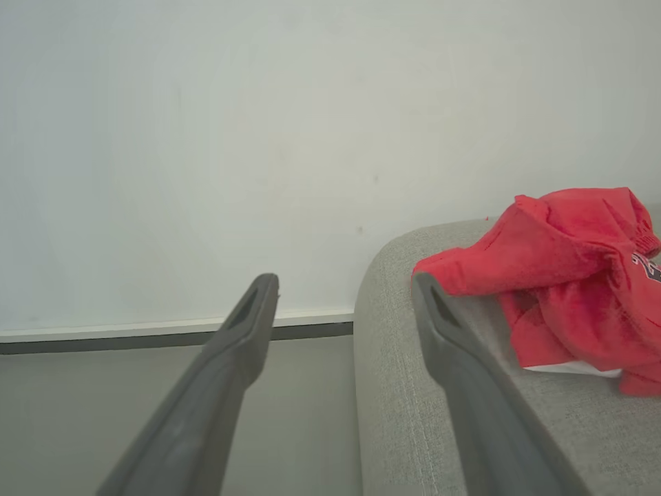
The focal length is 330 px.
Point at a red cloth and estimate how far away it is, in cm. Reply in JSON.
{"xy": [599, 308], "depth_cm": 18.1}
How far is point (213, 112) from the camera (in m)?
0.45
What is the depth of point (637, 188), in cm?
52.3
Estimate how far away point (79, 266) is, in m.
0.59
